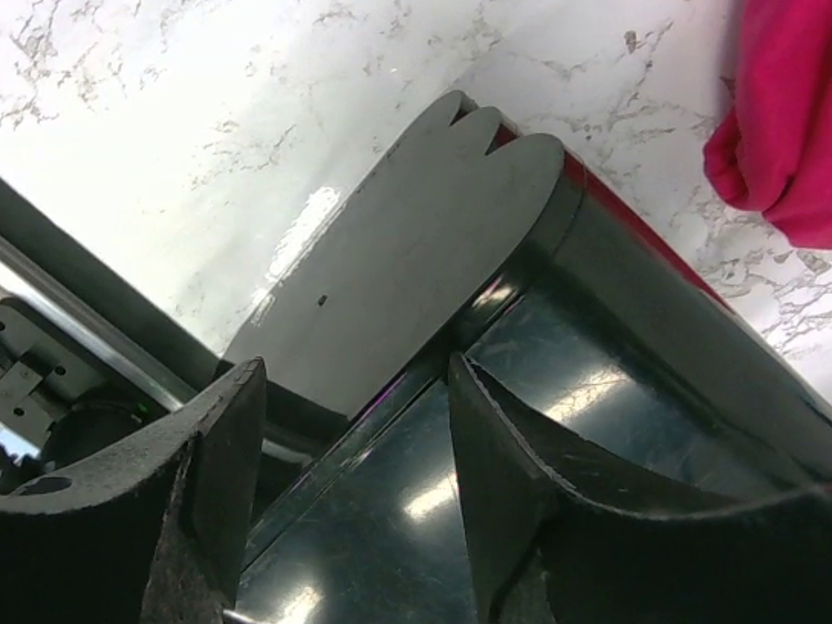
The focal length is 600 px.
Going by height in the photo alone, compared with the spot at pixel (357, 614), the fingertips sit higher.
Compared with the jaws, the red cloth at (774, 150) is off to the right.
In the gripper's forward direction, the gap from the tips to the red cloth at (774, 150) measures 149 mm.
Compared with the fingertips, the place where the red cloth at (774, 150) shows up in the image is higher.
